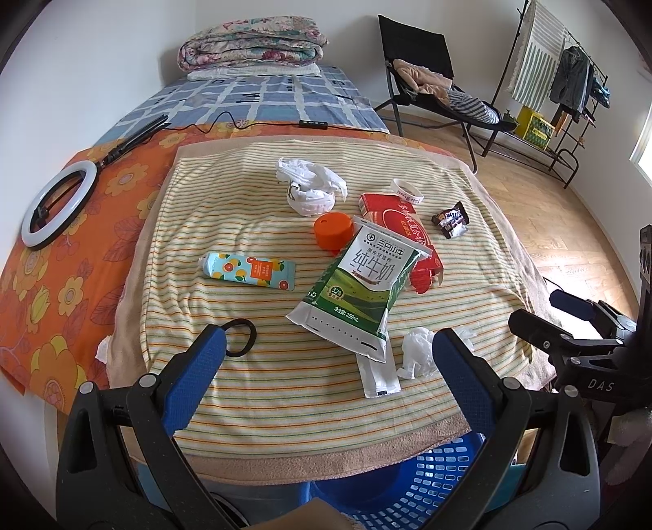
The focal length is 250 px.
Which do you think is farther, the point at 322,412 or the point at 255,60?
the point at 255,60

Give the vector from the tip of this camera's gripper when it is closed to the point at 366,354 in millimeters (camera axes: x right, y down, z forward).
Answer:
(35, 49, 74)

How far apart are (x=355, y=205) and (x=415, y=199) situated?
0.308 feet

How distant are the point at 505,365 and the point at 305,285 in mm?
278

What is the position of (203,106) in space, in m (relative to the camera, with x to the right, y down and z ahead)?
(-0.410, -0.501, 0.654)

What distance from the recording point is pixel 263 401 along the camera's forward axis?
19.6 centimetres

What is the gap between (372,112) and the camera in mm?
749

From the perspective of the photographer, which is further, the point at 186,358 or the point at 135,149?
the point at 135,149

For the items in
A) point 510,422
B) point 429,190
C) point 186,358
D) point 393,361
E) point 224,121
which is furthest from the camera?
point 224,121

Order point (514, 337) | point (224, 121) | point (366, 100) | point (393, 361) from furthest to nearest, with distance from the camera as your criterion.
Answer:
point (366, 100) → point (224, 121) → point (514, 337) → point (393, 361)

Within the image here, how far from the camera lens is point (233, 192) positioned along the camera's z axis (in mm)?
338

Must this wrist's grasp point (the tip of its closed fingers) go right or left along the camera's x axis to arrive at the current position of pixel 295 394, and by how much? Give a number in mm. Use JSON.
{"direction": "left", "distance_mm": 29}

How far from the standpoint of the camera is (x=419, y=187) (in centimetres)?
42.8

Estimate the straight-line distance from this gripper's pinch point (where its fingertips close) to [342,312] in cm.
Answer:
9.3

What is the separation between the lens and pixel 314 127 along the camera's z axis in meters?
0.543

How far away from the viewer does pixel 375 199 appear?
0.347 meters

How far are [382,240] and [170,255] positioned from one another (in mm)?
250

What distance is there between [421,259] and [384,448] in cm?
20.6

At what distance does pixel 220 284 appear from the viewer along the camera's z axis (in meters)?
0.254

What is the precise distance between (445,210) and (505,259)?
6.01 inches

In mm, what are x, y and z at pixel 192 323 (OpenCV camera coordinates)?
(-136, 67, 223)

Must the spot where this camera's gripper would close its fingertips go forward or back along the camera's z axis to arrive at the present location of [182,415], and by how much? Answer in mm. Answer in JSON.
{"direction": "back", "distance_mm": 66}

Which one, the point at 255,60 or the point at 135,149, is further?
the point at 255,60

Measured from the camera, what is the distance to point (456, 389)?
0.267 ft

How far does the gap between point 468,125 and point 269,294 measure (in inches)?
82.95

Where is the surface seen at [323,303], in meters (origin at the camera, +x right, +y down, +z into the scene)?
(-0.003, 0.042, 0.226)

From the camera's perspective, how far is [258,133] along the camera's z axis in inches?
19.53
